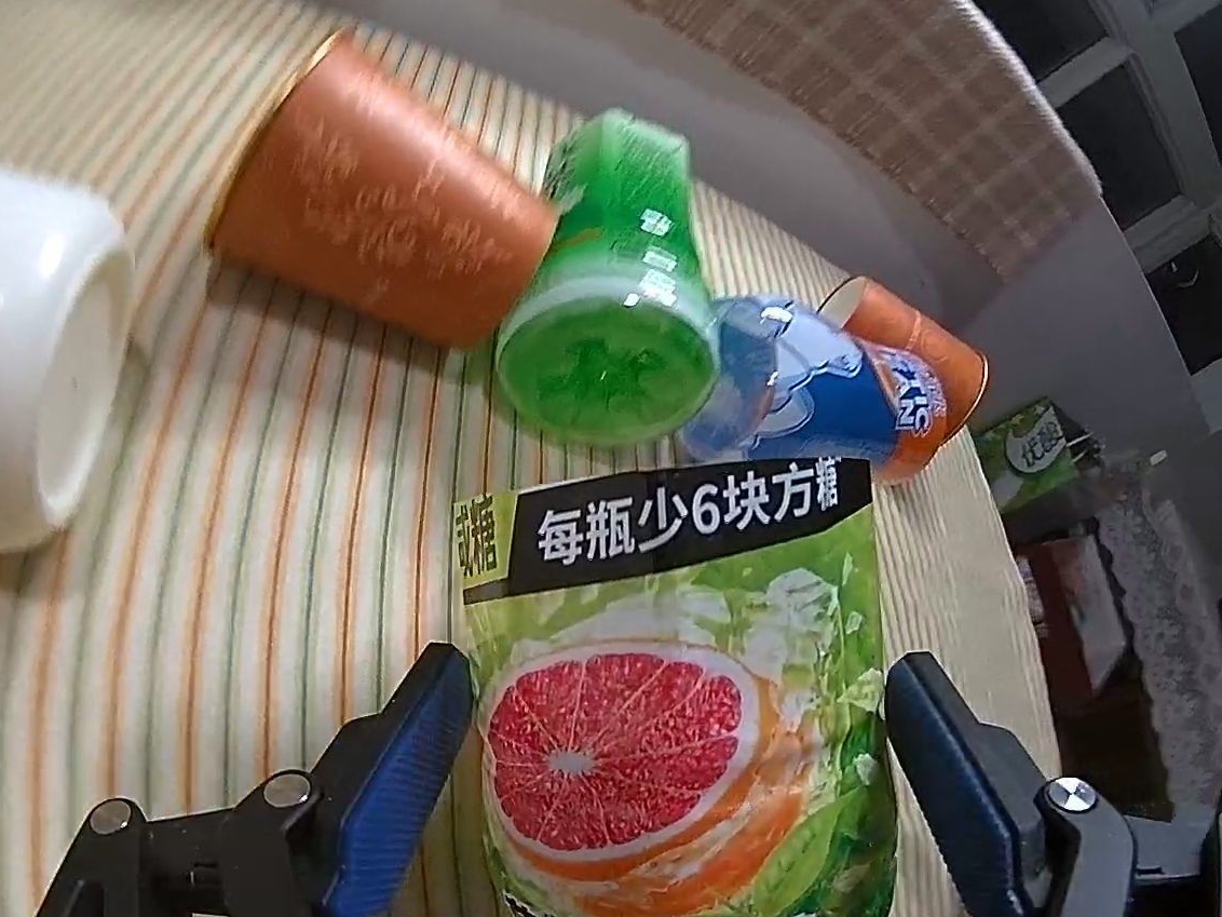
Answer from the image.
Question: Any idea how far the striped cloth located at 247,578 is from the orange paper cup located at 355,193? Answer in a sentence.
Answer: I'd say 9.3 cm.

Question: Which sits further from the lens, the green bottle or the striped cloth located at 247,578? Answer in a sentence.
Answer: The green bottle is further.

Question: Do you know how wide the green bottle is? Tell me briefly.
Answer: 4.9 cm, roughly.

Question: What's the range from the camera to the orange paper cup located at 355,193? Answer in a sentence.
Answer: It's roughly 13.3 cm from the lens.

